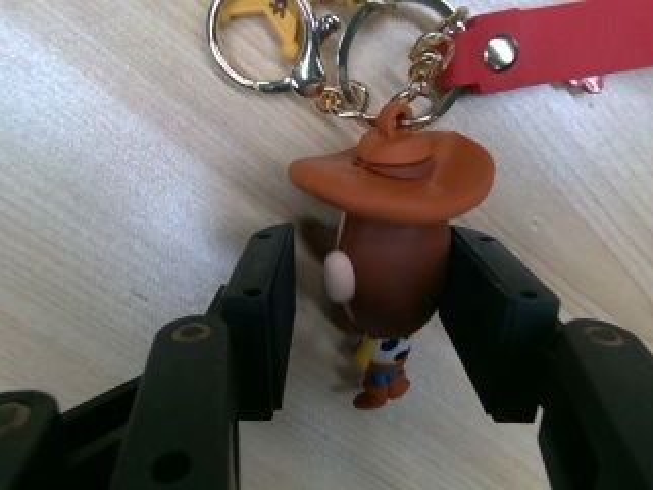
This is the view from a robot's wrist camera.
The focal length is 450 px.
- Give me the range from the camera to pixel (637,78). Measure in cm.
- 11 cm, roughly.
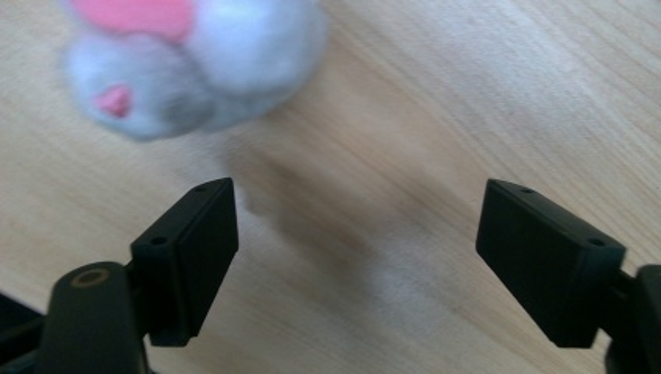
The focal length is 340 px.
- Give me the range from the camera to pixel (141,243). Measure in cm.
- 6 cm, roughly.
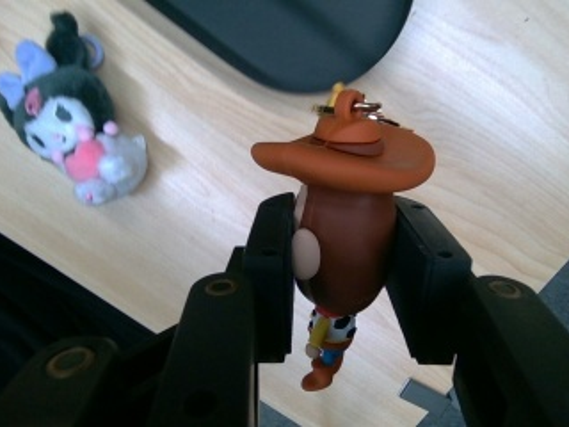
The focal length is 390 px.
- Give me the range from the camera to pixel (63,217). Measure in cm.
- 34 cm, roughly.
